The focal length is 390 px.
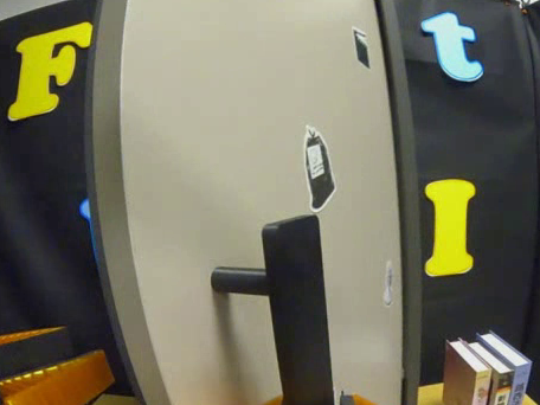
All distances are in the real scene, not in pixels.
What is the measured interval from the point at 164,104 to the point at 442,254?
3.239ft

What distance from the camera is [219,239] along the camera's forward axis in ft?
0.424

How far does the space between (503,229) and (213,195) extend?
1065mm

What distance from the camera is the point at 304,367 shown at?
10.5cm

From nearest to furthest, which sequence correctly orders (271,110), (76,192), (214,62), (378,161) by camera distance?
(214,62) < (271,110) < (378,161) < (76,192)

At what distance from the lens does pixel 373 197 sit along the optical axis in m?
0.293

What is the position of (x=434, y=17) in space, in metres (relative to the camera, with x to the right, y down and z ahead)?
(0.468, -0.647, 0.939)

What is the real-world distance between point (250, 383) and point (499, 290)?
3.531 feet

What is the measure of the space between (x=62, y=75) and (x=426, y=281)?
120.0 cm

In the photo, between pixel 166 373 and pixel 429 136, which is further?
pixel 429 136

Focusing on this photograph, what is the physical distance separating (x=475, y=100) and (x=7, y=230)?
1358 millimetres

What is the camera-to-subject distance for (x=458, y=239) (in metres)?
0.941

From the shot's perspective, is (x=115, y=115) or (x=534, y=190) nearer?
(x=115, y=115)

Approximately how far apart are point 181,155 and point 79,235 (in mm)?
857

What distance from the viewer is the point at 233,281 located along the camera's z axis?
4.75 inches

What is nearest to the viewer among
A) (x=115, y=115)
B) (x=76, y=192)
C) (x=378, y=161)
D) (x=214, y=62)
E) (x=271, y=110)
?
(x=115, y=115)

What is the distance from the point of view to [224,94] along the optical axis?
5.36 inches

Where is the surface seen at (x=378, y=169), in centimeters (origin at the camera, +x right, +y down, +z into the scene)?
(9.0, -3.2, 30.8)

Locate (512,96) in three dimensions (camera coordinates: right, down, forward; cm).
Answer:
(71.4, -38.3, 93.5)

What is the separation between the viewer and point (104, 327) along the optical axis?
2.728 feet

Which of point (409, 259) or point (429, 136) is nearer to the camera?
point (409, 259)

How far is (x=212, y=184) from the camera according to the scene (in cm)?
12.8

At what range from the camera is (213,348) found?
11.9 centimetres
